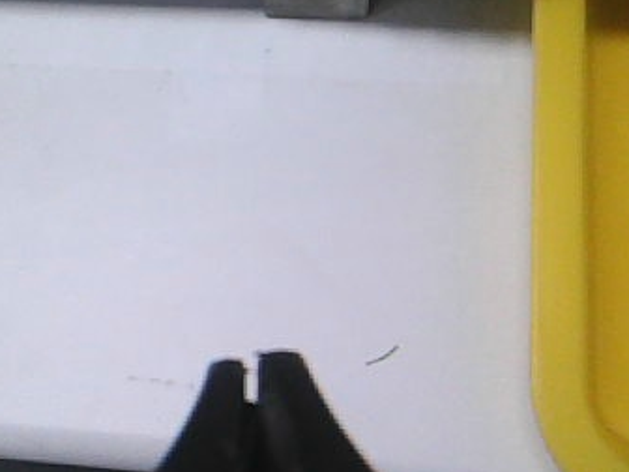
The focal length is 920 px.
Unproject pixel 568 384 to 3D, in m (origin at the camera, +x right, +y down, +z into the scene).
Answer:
(0.064, 0.037, 0.243)

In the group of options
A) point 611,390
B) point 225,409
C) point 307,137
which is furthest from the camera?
point 307,137

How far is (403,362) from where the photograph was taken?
0.891ft

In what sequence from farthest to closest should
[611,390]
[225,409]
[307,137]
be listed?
[307,137] > [611,390] > [225,409]

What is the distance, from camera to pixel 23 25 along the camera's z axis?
0.30 metres

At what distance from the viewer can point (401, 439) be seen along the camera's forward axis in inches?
10.50

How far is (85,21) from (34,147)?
0.05 m

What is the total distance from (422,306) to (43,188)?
0.403 feet

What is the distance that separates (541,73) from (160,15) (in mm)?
125

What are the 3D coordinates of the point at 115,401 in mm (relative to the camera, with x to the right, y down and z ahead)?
(-58, 48, 270)

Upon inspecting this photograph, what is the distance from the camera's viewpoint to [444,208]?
0.28 m

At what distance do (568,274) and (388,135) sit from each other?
0.07 meters

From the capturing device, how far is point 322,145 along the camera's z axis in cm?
28.9

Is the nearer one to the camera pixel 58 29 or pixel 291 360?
pixel 291 360

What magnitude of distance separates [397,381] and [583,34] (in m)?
0.11

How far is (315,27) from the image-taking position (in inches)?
11.79

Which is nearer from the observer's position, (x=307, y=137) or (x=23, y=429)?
(x=23, y=429)

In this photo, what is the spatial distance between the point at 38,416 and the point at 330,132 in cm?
12.3

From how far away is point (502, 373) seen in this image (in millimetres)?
270

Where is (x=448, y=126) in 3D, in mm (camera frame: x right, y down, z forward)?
(42, -34, 290)

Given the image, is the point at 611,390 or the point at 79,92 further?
the point at 79,92

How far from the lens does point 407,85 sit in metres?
0.29

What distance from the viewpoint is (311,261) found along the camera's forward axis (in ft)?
0.92
